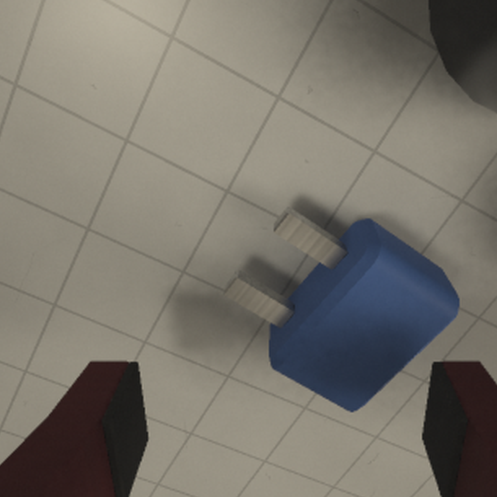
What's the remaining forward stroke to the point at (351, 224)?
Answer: 3.1 cm from the fingertips.
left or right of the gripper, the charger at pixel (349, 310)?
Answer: Right, that's it.
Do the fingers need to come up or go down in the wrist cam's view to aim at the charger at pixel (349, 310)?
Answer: That's a move up.
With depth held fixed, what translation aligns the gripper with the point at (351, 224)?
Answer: 1.8 cm right and 3.1 cm up, roughly.
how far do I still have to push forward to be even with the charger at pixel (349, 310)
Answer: About 0.9 cm, forward only.
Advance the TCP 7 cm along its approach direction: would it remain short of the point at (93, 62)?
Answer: no
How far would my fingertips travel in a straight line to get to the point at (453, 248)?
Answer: I'd put it at 6.1 cm.
